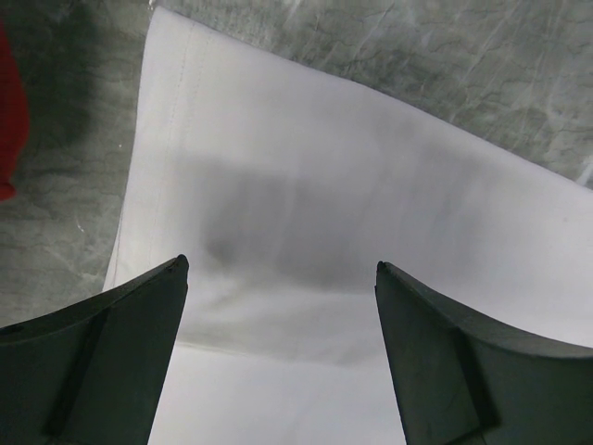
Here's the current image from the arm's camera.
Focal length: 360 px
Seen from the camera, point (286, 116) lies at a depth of 14.9 centimetres.
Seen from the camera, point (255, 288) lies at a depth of 18.0 centimetres.
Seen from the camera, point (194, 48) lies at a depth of 13.9 centimetres.
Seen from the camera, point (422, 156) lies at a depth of 15.5 centimetres.
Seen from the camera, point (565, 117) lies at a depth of 14.9 centimetres.
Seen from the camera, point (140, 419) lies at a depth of 10.7 centimetres.
